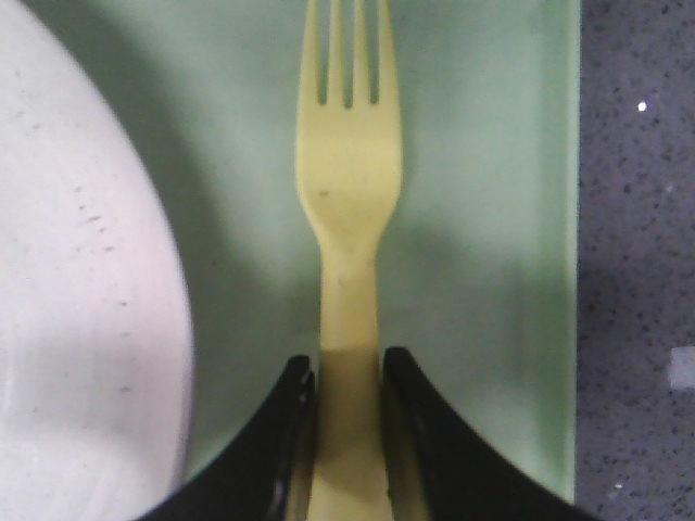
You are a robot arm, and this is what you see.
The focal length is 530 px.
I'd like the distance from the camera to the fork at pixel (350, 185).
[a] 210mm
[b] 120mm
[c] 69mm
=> [b] 120mm
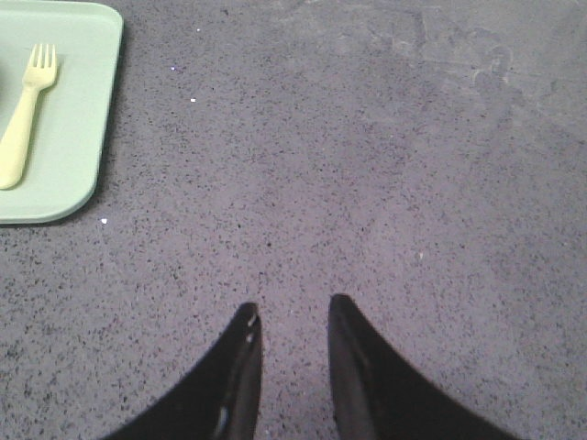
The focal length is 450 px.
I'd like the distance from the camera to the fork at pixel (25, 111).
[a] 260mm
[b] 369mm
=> [b] 369mm
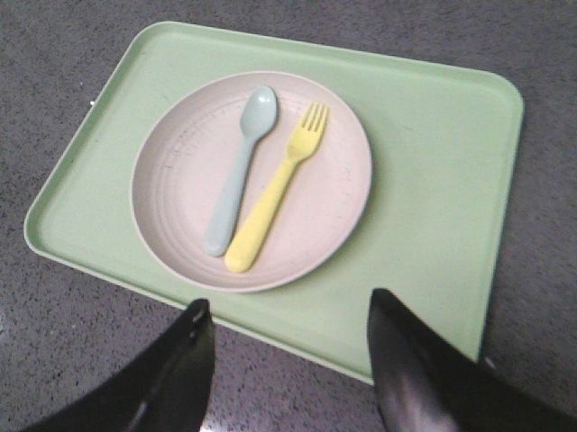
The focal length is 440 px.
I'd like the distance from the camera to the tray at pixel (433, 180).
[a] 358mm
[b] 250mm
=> [a] 358mm
